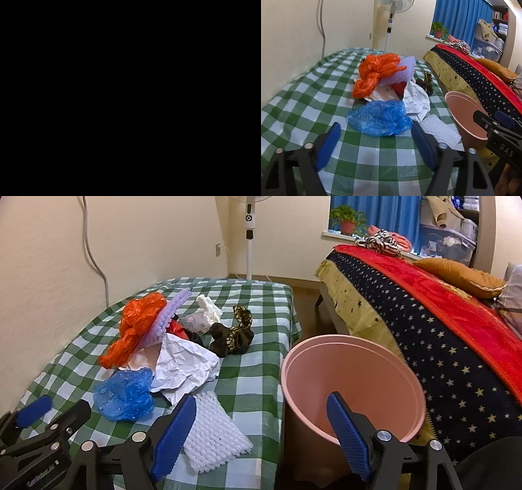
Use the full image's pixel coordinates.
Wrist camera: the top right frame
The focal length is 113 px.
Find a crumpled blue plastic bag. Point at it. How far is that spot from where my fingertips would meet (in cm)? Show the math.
Where the fingertips would meet: at (376, 123), depth ≈ 13.1 cm
Crumpled blue plastic bag: at (380, 118), depth ≈ 19.7 cm
Ahead = object depth - fingertip depth = 19.7 - 13.1 = 6.6 cm
Right of the fingertips ≈ 0.7 cm
Down from the fingertips ≈ 0.8 cm
Straight-line distance = sqrt(ahead^2 + right^2 + down^2) = sqrt(6.6^2 + 0.7^2 + 0.8^2) = 6.7 cm
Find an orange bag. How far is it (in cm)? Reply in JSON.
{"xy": [374, 73], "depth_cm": 25.2}
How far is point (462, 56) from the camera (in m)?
0.573
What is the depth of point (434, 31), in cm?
150.1
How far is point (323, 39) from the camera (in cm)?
37.5
